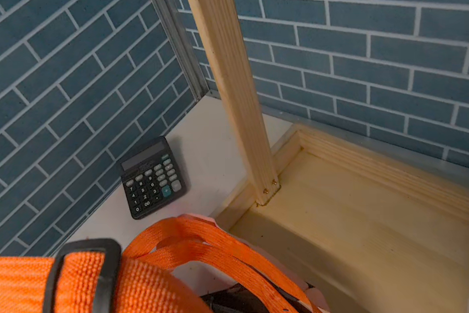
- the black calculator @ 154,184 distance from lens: 66.3 cm
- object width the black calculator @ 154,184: 11.5 cm
